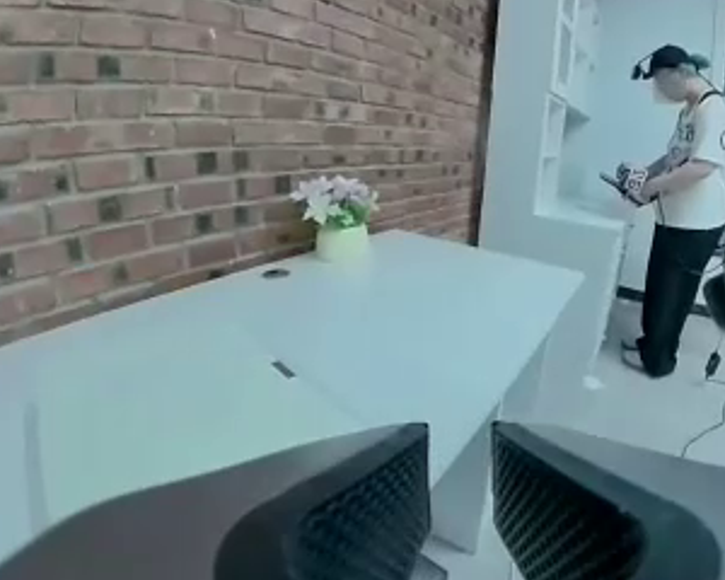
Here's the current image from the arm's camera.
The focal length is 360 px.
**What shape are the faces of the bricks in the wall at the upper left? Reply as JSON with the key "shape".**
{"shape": "rectangular"}

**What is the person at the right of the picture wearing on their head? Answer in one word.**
cap

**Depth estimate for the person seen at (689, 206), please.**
1023 mm

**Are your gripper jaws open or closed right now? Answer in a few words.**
Open, with a gap between

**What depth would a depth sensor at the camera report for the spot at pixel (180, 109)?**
641 mm

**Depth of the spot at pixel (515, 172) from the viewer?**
1348 mm

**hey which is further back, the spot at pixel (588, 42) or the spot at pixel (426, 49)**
the spot at pixel (588, 42)

